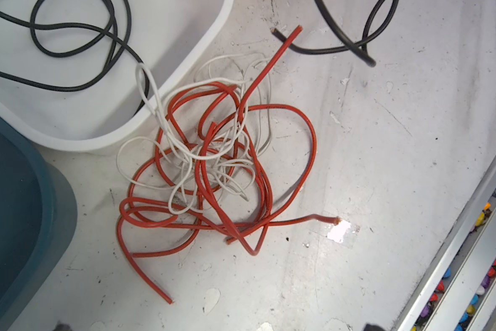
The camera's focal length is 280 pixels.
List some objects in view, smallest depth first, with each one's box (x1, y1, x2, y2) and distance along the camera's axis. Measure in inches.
- white wire: [116, 52, 272, 215]; 6.6 in
- red wire: [116, 26, 340, 304]; 8.6 in

